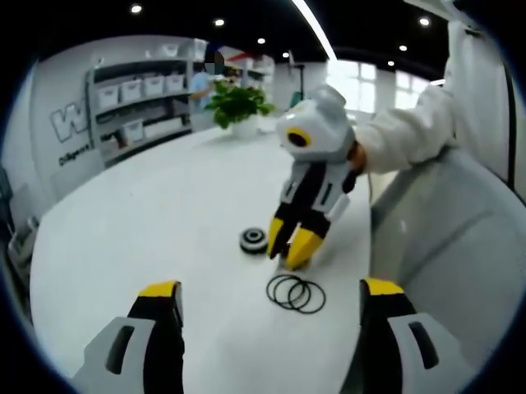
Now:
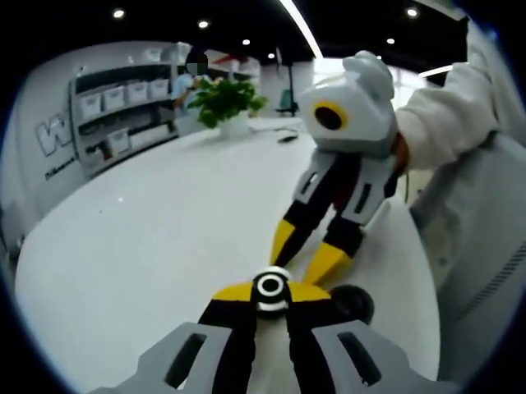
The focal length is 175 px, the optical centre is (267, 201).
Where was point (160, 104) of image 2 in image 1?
[175, 98]
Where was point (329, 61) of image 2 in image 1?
[342, 64]
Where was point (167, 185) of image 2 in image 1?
[187, 176]
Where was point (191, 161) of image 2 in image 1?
[206, 157]
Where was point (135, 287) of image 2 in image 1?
[168, 240]
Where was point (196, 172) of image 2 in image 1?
[210, 167]
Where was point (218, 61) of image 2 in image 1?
[233, 58]
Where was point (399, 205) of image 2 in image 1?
[362, 202]
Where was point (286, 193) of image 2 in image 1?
[276, 187]
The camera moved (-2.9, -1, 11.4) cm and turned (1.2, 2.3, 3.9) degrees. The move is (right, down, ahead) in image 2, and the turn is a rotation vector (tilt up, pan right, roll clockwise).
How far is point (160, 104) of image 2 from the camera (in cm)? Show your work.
Match in image 1: (175, 98)
Lens distortion: too large to triangulate
Depth ≈ 213.5 cm
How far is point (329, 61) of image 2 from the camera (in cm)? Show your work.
Match in image 1: (342, 64)
Lens distortion: too large to triangulate
Depth ≈ 342.1 cm
